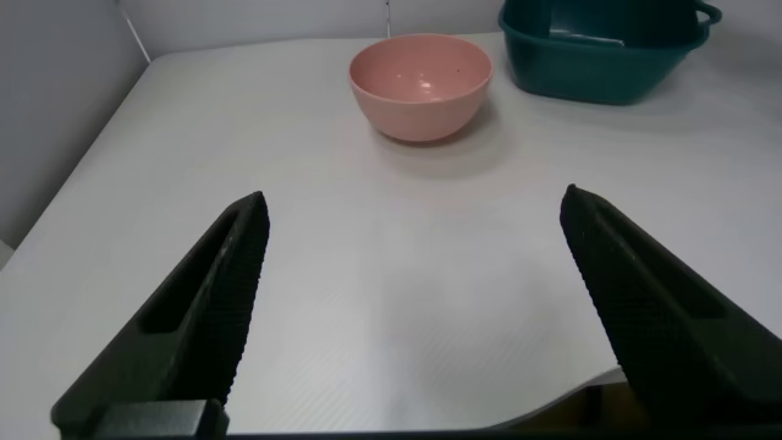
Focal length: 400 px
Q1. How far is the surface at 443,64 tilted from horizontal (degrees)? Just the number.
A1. 70

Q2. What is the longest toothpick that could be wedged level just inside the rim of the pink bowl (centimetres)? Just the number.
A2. 14.0

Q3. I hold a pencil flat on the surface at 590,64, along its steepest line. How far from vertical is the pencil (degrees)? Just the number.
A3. 17

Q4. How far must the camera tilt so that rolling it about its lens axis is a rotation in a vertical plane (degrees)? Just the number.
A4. 47

